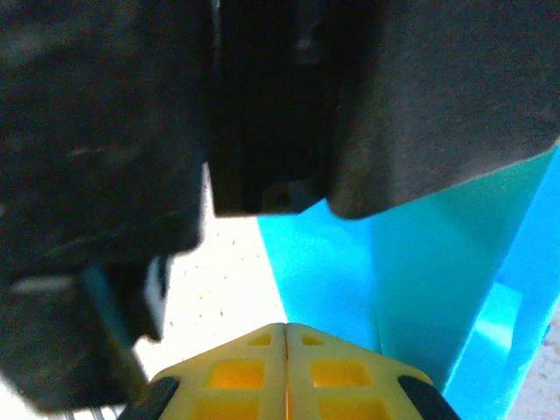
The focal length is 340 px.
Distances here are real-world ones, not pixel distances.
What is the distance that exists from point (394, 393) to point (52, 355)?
0.05 m

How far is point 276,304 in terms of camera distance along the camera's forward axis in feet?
0.39

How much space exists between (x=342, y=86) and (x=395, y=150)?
0.01 metres

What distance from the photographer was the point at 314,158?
0.06 m

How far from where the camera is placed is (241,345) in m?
0.08

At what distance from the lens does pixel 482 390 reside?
0.251 ft

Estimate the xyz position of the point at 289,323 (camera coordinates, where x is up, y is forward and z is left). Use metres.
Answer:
(-0.029, 0.089, -0.002)

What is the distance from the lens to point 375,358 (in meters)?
0.07

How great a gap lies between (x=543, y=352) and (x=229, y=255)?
9.8 centimetres

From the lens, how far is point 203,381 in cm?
6.4

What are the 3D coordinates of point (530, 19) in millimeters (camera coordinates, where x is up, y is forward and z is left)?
(23, 40, -29)

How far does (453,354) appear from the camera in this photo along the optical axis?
75mm

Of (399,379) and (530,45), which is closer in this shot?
(530,45)

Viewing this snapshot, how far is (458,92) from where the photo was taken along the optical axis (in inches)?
1.73

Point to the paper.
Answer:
(411, 279)

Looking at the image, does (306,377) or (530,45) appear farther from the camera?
(306,377)

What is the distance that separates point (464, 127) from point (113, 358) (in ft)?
0.17
